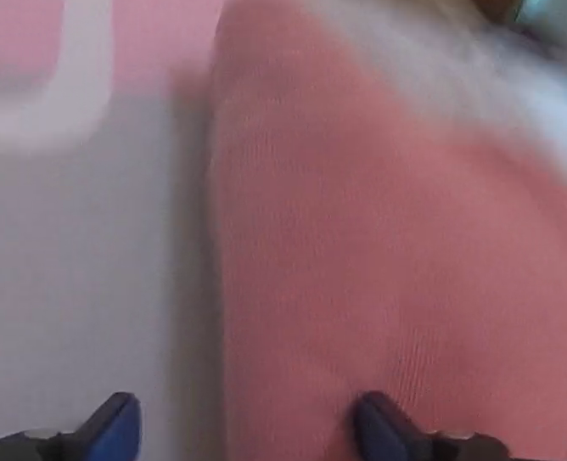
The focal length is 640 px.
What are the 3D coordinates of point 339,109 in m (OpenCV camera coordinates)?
(0.018, -0.038, 0.196)

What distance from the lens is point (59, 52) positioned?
231 millimetres

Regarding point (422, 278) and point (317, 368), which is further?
point (422, 278)

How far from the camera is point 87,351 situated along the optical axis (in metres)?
0.156

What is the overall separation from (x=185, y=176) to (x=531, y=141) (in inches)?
8.58

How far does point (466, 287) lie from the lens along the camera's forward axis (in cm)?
18.2

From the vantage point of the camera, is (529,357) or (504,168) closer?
(529,357)

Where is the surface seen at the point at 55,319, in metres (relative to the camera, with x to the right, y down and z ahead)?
(-0.060, 0.023, 0.158)

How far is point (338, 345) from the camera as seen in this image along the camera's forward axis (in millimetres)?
149

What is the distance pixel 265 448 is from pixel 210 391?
3.5 cm

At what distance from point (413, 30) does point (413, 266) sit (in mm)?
244

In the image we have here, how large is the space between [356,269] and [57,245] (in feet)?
0.277

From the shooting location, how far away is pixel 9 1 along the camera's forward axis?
0.797 ft

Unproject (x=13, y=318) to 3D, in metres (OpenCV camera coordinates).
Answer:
(-0.070, 0.023, 0.152)

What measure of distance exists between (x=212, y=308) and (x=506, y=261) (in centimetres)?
9.8

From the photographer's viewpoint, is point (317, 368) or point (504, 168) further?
point (504, 168)

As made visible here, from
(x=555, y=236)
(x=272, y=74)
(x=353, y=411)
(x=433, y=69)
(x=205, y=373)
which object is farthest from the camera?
(x=433, y=69)

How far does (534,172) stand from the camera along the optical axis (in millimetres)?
269

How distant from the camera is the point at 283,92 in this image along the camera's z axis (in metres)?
0.195

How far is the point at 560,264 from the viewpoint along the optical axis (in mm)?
222

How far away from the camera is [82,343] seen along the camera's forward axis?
156 mm

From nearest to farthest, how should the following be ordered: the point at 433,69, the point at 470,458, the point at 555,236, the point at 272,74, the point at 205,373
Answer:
the point at 470,458, the point at 205,373, the point at 272,74, the point at 555,236, the point at 433,69
